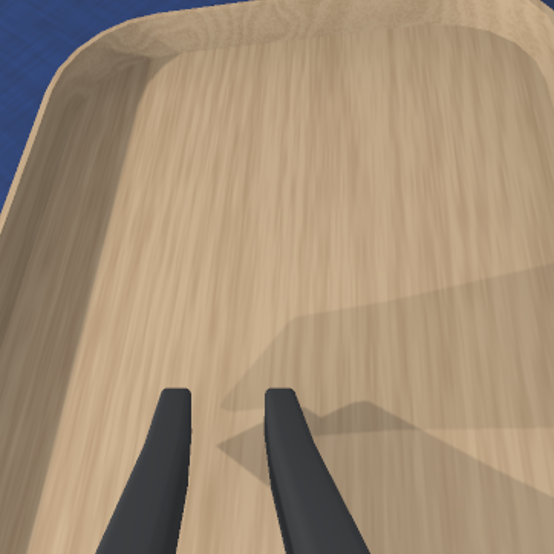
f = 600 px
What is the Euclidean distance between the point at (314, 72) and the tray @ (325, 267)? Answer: about 3.6 inches
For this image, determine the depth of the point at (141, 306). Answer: about 7.8 inches
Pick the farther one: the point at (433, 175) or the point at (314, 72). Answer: the point at (314, 72)
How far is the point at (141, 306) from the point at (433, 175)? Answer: about 4.2 inches
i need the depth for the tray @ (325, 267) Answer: about 7.7 inches
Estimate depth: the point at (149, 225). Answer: about 8.5 inches
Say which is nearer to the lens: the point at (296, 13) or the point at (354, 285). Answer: the point at (354, 285)
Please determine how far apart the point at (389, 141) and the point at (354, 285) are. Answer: about 2.3 inches
